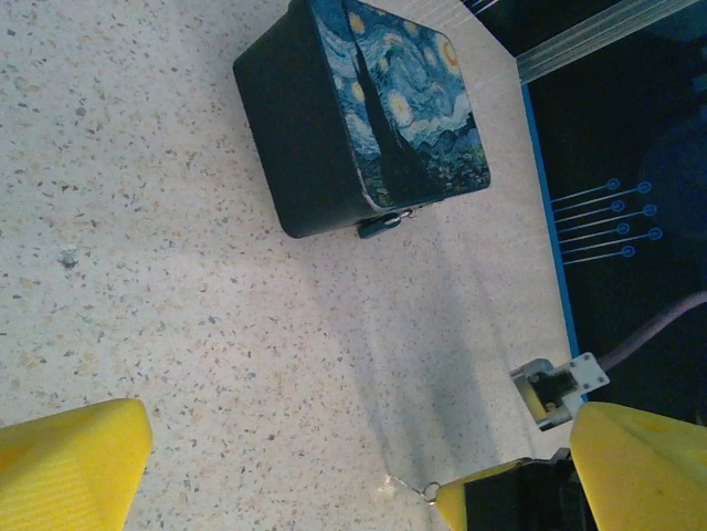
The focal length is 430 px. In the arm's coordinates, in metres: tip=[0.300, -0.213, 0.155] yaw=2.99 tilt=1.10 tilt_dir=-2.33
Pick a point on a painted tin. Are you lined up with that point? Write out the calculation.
Painted tin: at (331, 132)
Where the gripper would land if it went straight down: (110, 418)
Offset right in the image ≈ 0.061 m
Offset up in the image ≈ 0.146 m
Image right, in the arm's axes = (cos(yaw), sin(yaw)) = (cos(2.99), sin(2.99)) = (-0.989, 0.151)
Image up, in the arm's axes = (-sin(yaw), cos(yaw)) = (-0.151, -0.989)
Move = offset right × image right + offset up × image up = 0.061 × (-0.989, 0.151) + 0.146 × (-0.151, -0.989) = (-0.082, -0.135) m
New position = tip + move = (0.300, -0.213) + (-0.082, -0.135) = (0.218, -0.348) m
Length of the move = √((-0.082)² + (-0.135)²) = 0.158 m
Lined up (within 0.02 m)? 0.158 ≥ 0.02, so no
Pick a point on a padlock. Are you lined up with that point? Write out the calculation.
Padlock: at (381, 226)
Where the gripper would land if it went straight down: (110, 418)
Offset right in the image ≈ 0.153 m
Offset up in the image ≈ 0.136 m
Image right, in the arm's axes = (cos(yaw), sin(yaw)) = (cos(2.99), sin(2.99)) = (-0.989, 0.151)
Image up, in the arm's axes = (-sin(yaw), cos(yaw)) = (-0.151, -0.989)
Move = offset right × image right + offset up × image up = 0.153 × (-0.989, 0.151) + 0.136 × (-0.151, -0.989) = (-0.172, -0.111) m
New position = tip + move = (0.300, -0.213) + (-0.172, -0.111) = (0.128, -0.324) m
Length of the move = √((-0.172)² + (-0.111)²) = 0.205 m
Lined up (within 0.02 m)? 0.205 ≥ 0.02, so no
